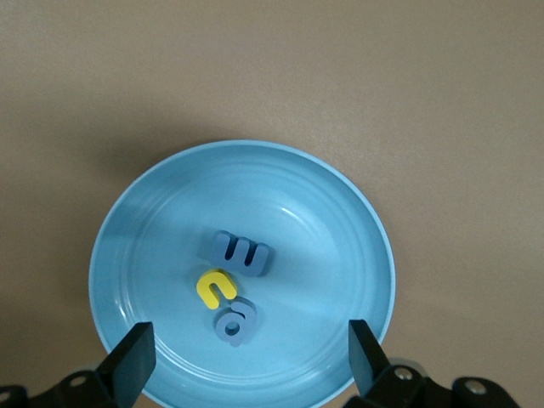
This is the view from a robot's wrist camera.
(1) tool tip to the blue plate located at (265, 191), in tool frame
I need it in meters.
Solution: 0.006 to the right, 0.062 up and 0.061 forward
